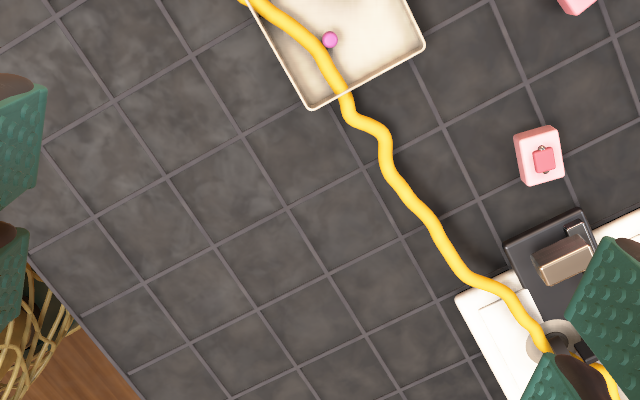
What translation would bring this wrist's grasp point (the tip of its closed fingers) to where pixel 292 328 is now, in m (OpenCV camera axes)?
(-0.032, 0.148, 0.645)

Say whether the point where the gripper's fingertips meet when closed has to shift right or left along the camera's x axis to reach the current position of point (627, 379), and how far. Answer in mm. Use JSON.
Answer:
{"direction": "right", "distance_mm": 57}

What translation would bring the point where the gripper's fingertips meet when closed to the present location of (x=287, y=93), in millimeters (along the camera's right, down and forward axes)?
(-33, -131, 535)

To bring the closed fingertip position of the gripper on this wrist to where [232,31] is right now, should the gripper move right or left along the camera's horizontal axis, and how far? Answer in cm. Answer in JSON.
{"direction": "left", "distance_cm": 8.8}

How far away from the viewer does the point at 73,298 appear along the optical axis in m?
0.75

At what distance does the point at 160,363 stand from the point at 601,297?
2.431ft

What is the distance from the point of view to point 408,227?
0.72 meters

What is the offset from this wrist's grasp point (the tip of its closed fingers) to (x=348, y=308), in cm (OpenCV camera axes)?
(3.8, 12.0, 63.1)

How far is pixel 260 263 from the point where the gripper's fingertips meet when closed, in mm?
617

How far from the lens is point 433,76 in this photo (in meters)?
0.66

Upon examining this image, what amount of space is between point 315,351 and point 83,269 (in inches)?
12.02

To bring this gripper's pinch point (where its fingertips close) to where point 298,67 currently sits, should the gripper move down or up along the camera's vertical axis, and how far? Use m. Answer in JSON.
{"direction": "up", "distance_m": 0.156}

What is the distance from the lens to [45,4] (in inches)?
24.37

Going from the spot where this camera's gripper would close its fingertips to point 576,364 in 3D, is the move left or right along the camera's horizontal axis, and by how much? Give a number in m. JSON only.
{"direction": "right", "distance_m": 0.058}

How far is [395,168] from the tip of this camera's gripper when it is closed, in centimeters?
55.5

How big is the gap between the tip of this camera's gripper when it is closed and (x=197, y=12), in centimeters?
55.7

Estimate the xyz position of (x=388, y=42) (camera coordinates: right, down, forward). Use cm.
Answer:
(7.2, -16.5, 63.8)

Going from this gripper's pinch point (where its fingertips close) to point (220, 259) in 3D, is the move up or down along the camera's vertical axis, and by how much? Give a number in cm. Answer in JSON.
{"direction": "down", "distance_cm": 5.6}

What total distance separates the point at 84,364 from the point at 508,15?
4.836ft

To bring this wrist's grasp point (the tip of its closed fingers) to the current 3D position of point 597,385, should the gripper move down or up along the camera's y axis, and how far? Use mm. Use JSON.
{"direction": "down", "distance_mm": 24}
